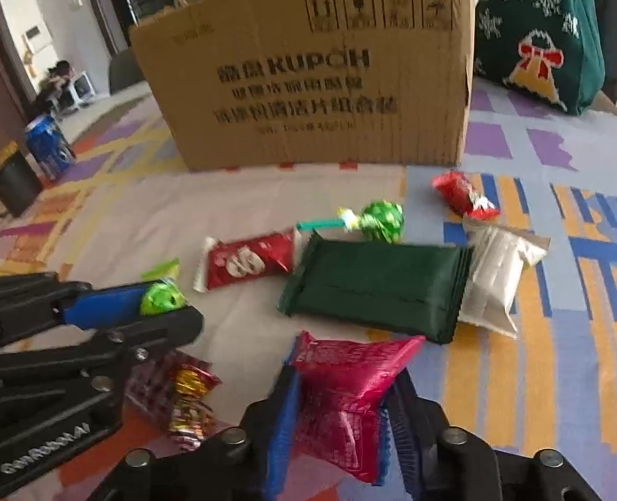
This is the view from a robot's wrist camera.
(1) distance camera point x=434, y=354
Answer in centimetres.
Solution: I'd say 14.0 centimetres.
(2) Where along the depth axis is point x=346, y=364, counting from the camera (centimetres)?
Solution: Close to 10.3 centimetres.
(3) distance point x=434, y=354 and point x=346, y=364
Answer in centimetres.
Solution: Close to 6.0 centimetres.
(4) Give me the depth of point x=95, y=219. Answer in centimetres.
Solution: 29.3 centimetres or so.
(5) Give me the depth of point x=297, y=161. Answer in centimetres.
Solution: It's about 25.5 centimetres away.
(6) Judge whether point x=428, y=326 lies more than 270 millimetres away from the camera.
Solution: No
